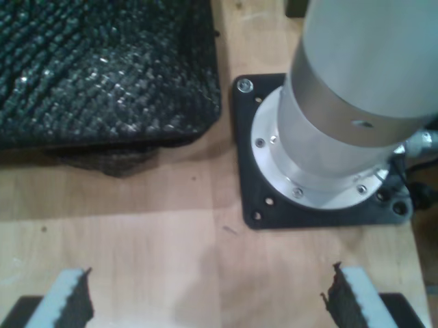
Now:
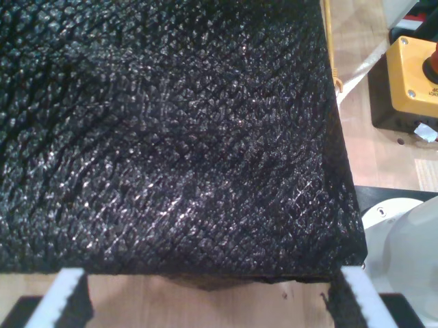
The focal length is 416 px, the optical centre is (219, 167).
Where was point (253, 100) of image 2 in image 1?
out of view
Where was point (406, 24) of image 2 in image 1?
out of view
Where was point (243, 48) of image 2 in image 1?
out of view
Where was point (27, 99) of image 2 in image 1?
out of view
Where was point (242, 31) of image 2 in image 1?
out of view
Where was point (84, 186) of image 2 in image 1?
out of view
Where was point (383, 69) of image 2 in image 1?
out of view
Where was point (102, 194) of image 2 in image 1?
out of view
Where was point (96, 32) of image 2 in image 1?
out of view
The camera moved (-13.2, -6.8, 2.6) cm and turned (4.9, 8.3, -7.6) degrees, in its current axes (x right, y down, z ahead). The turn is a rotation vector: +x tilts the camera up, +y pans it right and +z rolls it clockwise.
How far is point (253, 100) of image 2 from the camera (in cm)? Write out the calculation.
In image 1: out of view, so can't triangulate
Depth: about 29.1 cm
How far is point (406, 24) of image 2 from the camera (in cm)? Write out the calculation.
In image 1: out of view, so can't triangulate
Depth: about 46.5 cm
